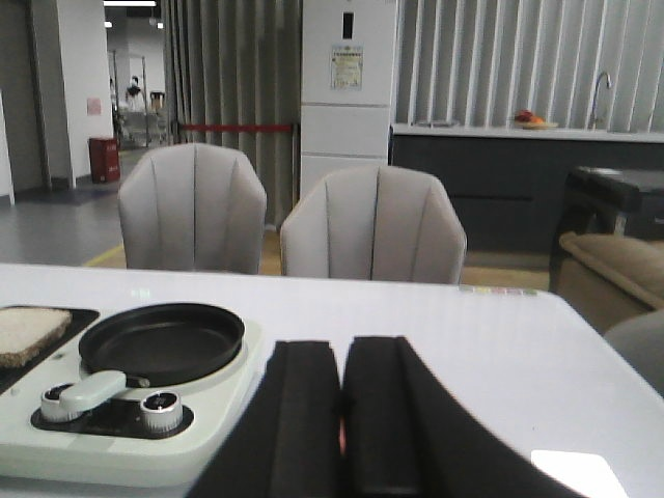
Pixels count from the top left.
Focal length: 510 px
I'd like the distance from the camera to the surface at column 590, row 393. In mm, please.
Answer:
601mm
Okay, the surface at column 204, row 161 versus the surface at column 591, row 334: which one's closer to the camera?
Answer:
The surface at column 591, row 334
which is nearer, the surface at column 73, row 393 or the surface at column 635, row 419
Answer:
The surface at column 73, row 393
